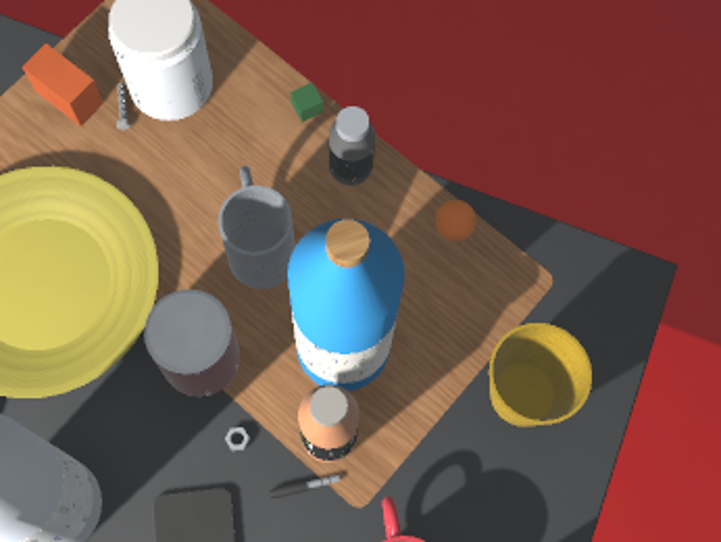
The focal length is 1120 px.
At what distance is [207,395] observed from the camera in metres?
1.043

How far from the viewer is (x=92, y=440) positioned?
103.6cm

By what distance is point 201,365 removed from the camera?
3.109 feet

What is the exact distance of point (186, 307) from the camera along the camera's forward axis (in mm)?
962

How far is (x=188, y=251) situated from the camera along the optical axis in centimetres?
109.2

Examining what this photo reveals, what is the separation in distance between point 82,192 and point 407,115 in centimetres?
115.7

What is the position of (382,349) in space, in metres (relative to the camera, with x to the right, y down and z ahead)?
(0.018, 0.065, 0.950)

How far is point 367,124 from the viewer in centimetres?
102.2

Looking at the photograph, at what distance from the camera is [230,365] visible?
1.008 m

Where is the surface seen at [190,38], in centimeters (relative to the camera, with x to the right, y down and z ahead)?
(-15.5, -21.3, 101.7)

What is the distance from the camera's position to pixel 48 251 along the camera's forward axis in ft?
3.556

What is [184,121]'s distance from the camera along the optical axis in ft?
3.714

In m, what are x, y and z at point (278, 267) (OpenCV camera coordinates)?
(-0.076, -0.003, 1.035)
